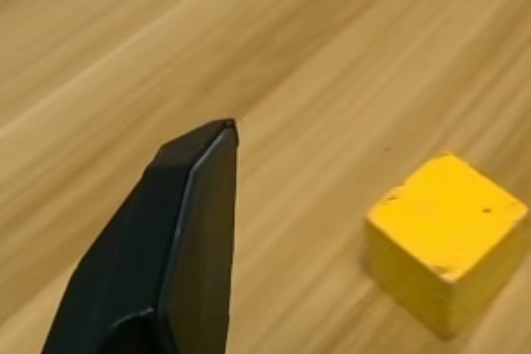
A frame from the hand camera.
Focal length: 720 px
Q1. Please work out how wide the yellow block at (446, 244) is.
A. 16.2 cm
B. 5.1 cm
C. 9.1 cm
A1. B. 5.1 cm

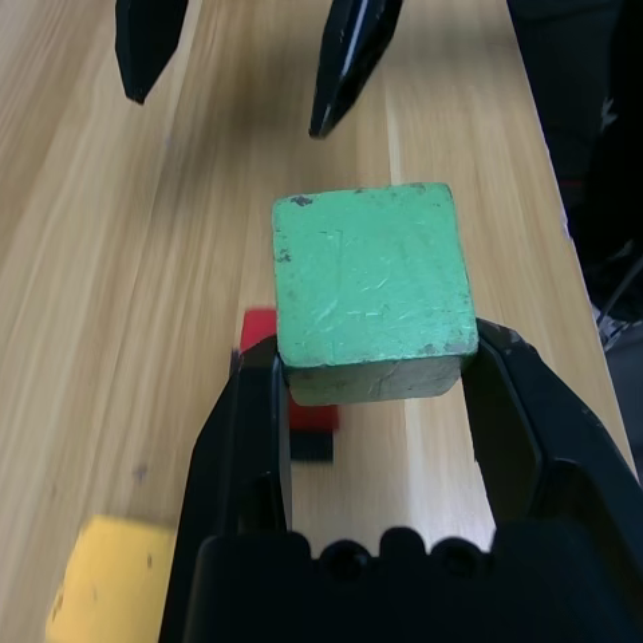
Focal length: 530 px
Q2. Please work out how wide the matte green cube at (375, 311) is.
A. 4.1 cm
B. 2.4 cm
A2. A. 4.1 cm

